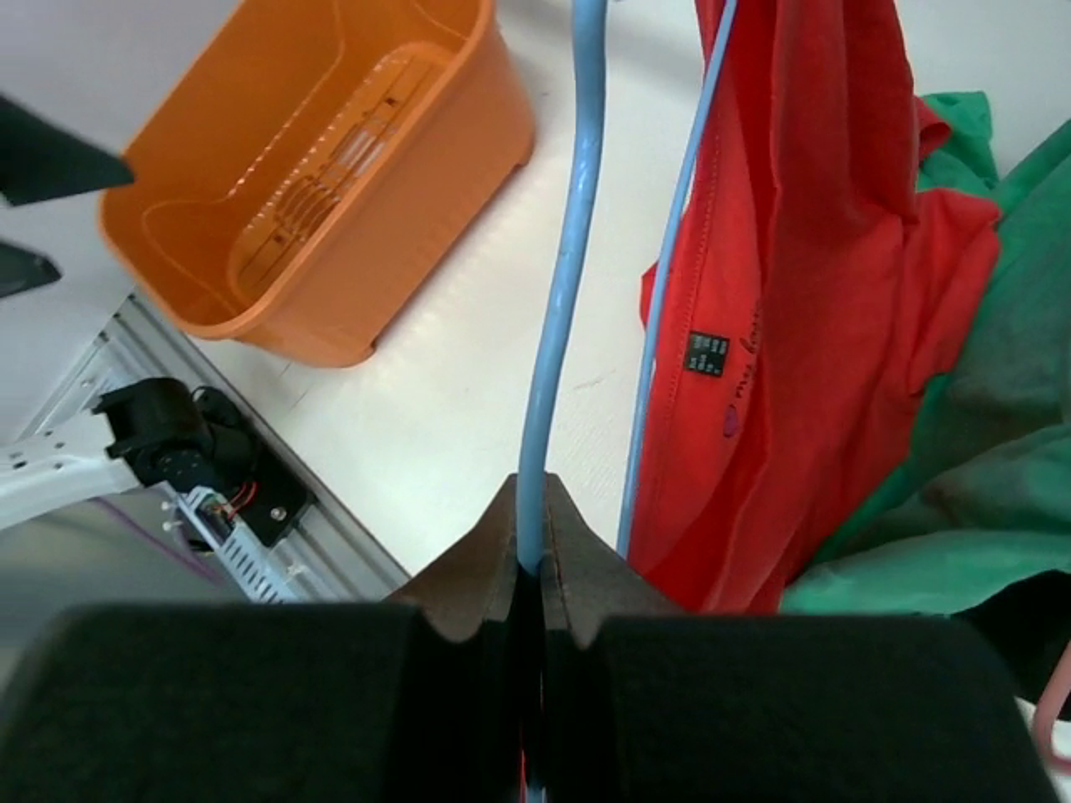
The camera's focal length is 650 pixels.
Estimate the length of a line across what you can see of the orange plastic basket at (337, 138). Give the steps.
Physical span ≈ 29.1 cm
Edges: (202, 55), (444, 251)
Apparent span = √((444 - 202)² + (251 - 55)²) = 311 px
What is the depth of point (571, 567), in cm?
9.0
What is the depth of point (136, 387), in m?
0.549
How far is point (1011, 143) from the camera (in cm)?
50.2
